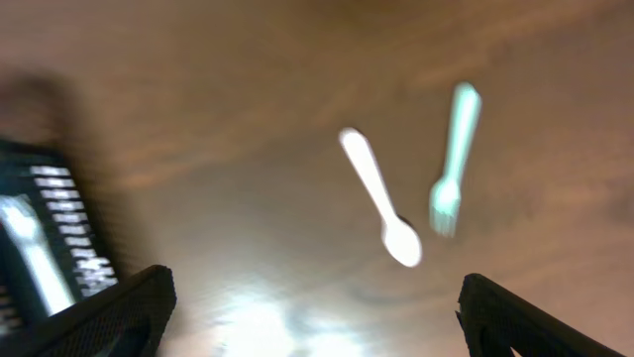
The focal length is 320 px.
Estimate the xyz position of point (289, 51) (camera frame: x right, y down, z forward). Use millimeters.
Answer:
(-25, -131, 334)

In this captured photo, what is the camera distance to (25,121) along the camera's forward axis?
33.1 centimetres

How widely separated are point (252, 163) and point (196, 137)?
64 mm

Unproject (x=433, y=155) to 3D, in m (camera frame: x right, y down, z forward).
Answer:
(0.129, -0.024, 0.346)

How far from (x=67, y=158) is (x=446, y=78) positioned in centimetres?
40.9

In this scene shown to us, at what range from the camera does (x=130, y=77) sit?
331 mm

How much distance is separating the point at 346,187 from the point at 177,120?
191 millimetres

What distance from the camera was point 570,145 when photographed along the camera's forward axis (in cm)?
34.9

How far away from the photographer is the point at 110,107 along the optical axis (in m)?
0.333

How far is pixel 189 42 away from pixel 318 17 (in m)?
0.136

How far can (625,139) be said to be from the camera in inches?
13.77

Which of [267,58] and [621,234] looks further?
[621,234]

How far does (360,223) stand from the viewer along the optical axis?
349 mm

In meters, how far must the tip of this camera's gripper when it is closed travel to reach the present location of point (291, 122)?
0.263

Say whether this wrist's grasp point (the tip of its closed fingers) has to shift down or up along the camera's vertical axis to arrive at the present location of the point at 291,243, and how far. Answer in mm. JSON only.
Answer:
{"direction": "down", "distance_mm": 37}

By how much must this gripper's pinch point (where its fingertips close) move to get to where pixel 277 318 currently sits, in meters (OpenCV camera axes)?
(-0.040, 0.122, 0.259)

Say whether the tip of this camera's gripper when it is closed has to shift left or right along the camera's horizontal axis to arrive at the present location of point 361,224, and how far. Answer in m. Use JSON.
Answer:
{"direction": "right", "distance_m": 0.051}

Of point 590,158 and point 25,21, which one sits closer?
point 25,21

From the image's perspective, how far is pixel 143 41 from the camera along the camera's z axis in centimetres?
32.9

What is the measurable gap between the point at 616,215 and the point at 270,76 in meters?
0.411

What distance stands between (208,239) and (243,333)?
0.112 meters

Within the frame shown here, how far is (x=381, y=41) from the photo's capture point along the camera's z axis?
1.102ft

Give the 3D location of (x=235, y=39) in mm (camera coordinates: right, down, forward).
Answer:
(-82, -143, 331)

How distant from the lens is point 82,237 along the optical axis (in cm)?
33.0
